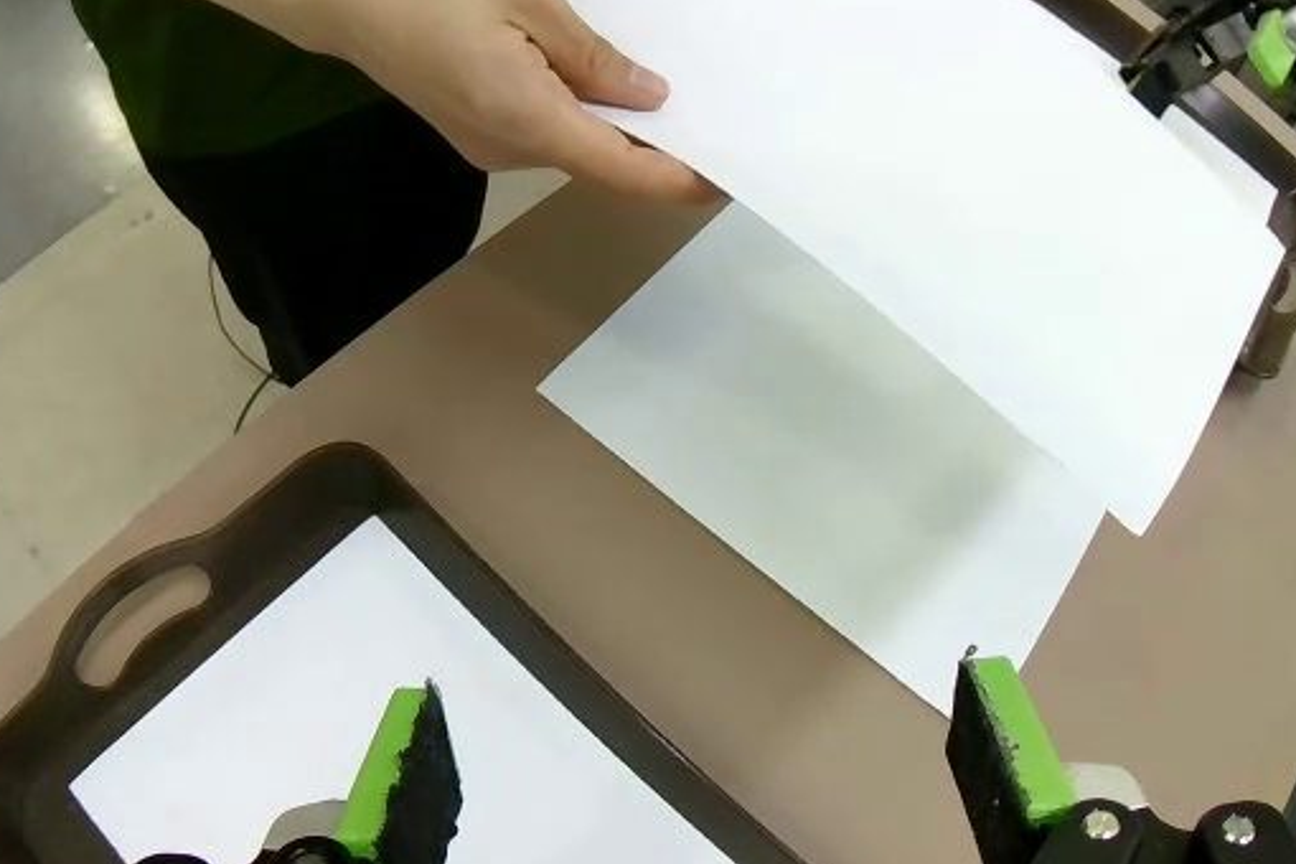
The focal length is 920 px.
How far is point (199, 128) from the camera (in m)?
0.557
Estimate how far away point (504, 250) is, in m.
0.519
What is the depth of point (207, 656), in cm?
38.9
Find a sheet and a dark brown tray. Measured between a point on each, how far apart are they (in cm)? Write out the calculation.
Sheet: at (745, 382), depth ≈ 50.5 cm
Dark brown tray: at (47, 855), depth ≈ 33.1 cm
Difference across the image ≈ 40.6 cm
Depth difference = 50.5 - 33.1 = 17.4 cm
Distance = √(difference across the image² + depth difference²) = √(40.6² + 17.4²) = 44.2 cm
